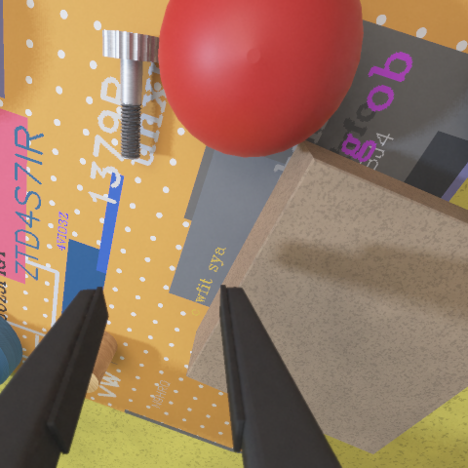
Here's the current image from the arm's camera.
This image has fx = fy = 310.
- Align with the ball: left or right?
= right
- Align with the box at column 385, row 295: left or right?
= right
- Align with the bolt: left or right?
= left
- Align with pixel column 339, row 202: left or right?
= right
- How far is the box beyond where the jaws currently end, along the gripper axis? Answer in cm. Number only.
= 3.0
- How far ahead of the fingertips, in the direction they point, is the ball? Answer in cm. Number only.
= 2.1
